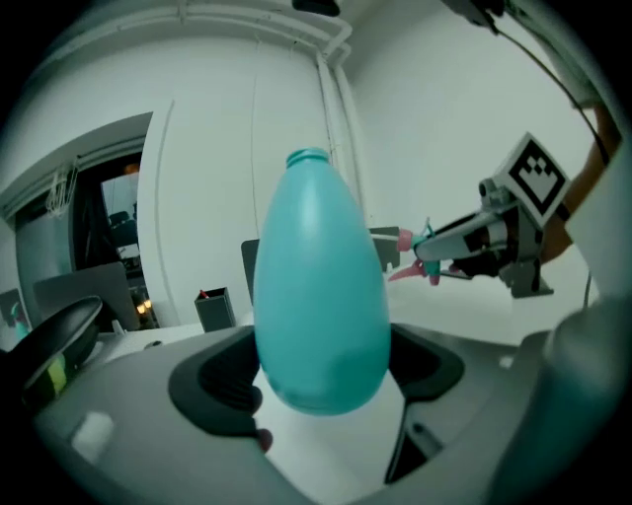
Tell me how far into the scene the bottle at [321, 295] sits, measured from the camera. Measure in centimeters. 5.2 cm
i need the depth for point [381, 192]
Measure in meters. 0.961 m
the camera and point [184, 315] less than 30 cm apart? no
